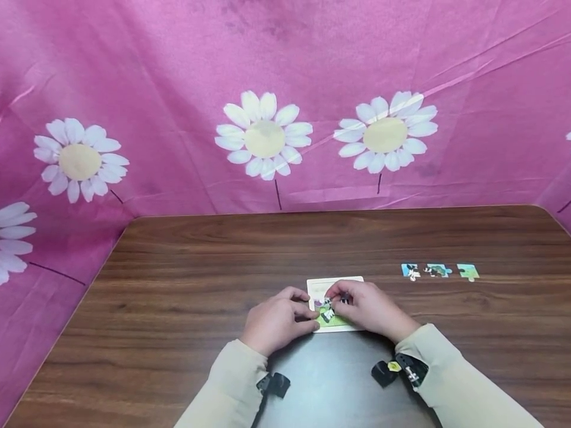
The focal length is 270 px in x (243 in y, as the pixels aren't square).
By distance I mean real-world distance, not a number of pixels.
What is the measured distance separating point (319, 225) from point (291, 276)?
164 millimetres

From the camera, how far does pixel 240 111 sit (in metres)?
0.475

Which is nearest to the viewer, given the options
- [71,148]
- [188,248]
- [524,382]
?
[524,382]

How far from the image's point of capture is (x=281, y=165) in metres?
0.565

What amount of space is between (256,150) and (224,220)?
245 mm

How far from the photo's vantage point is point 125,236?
0.666 metres

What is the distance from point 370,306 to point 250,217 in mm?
380

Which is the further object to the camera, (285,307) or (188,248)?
(188,248)

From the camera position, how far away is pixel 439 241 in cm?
58.4

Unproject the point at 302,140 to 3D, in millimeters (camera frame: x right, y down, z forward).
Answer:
(33, -159, 539)

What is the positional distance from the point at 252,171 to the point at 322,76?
0.229m

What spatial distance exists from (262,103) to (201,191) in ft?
0.890

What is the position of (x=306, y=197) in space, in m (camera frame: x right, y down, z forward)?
(0.049, -0.042, 0.622)

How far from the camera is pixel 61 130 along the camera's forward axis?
487mm

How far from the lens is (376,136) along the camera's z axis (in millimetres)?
527

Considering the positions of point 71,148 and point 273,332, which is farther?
point 71,148

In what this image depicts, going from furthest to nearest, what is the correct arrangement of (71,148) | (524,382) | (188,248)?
(188,248) > (71,148) > (524,382)

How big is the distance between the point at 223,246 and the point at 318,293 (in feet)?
0.804

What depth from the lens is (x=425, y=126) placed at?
0.504m

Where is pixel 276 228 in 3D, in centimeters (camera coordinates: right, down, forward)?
(-2.2, 3.9, 65.7)

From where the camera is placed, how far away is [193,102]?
44.9cm

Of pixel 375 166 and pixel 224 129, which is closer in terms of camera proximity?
pixel 224 129

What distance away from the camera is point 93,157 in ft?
1.832
